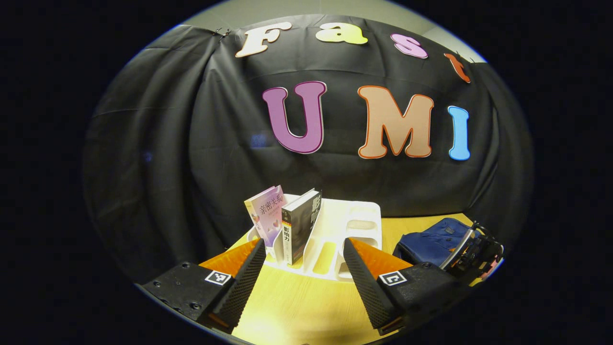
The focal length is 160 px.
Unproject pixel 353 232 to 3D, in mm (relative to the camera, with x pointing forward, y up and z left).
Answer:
(348, -161, -117)

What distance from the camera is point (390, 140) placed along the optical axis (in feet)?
1.572

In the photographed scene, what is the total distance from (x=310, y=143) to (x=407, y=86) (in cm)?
46.6

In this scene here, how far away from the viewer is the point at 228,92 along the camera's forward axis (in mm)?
503

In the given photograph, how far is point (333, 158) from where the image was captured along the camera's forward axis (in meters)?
0.557

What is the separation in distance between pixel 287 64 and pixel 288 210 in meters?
0.588

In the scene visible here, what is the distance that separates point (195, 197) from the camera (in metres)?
0.561

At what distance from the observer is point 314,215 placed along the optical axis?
431 millimetres

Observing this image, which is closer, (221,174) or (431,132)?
(431,132)

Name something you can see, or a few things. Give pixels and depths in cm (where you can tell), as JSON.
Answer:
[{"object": "blue schoolbag", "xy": [433, 239]}, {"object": "pink book", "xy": [266, 214], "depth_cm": 41.3}, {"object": "black book", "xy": [300, 225], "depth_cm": 36.6}, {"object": "black cloth wall", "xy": [191, 143], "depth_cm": 51.0}, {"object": "white bookshelf", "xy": [335, 230], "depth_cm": 51.0}]

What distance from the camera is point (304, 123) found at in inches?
20.64

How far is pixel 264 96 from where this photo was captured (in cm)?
51.3

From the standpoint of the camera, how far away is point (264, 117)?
21.83 inches

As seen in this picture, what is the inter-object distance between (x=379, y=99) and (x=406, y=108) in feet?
0.366

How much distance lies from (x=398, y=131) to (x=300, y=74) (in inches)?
16.91

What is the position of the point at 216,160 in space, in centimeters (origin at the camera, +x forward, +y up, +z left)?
(58.2, 7.5, 39.4)
